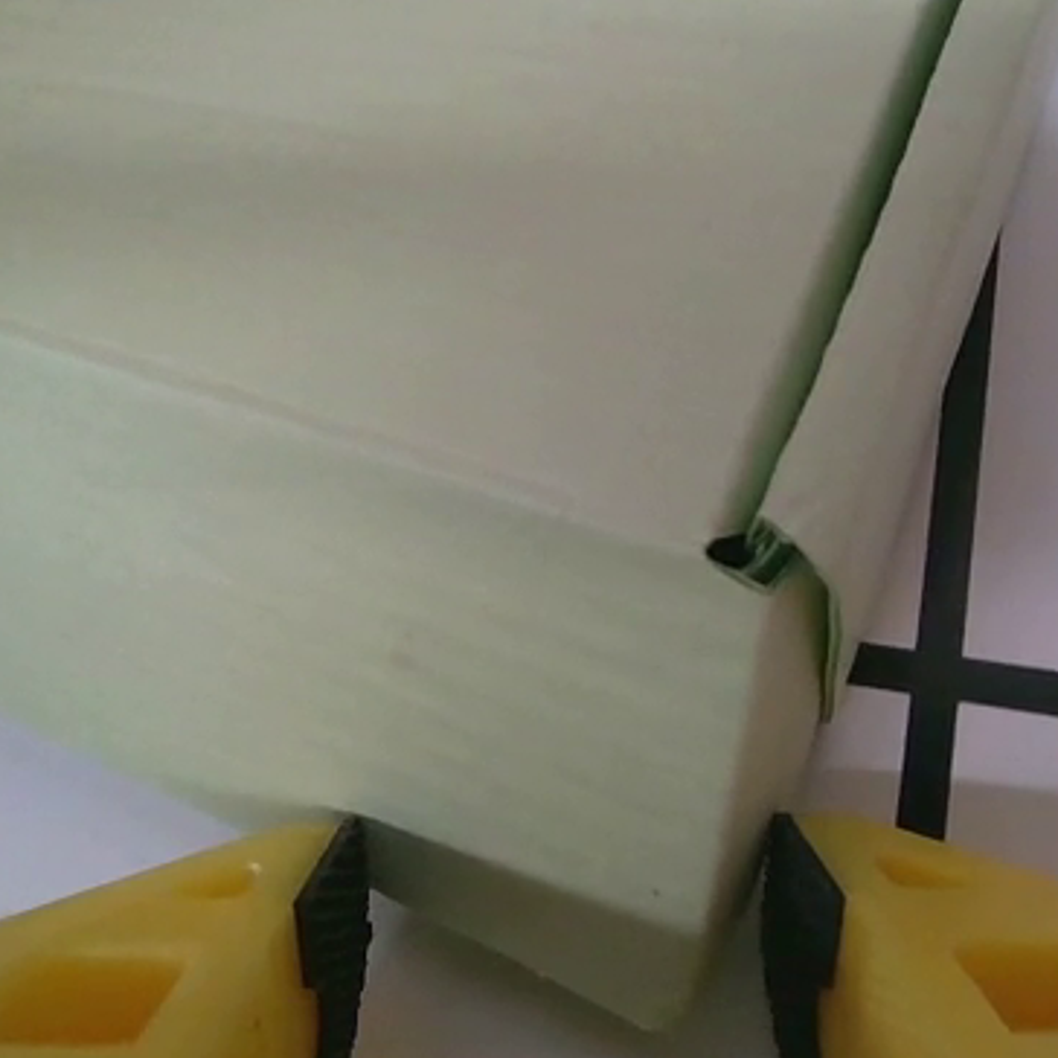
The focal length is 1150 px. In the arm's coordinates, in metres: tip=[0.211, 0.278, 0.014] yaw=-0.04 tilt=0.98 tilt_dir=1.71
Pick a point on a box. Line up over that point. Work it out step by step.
Box: at (344, 129)
Spot straight below the gripper: (568, 880)
Offset right in the image: about -0.011 m
Offset up in the image: about 0.060 m
Image right, in the arm's axes = (cos(yaw), sin(yaw)) = (cos(-0.04), sin(-0.04)) = (0.999, -0.040)
Image up, in the arm's axes = (-sin(yaw), cos(yaw)) = (0.040, 0.999)
Move = offset right * image right + offset up * image up = -0.011 * (0.999, -0.040) + 0.060 * (0.040, 0.999) = (-0.009, 0.060) m
New position = tip + move = (0.211, 0.278) + (-0.009, 0.060) = (0.202, 0.338) m
Distance to move = sqrt((-0.009)^2 + 0.060^2) = 0.061 m
Already lined up (within 0.02 m)? 0.061 >= 0.02, so no
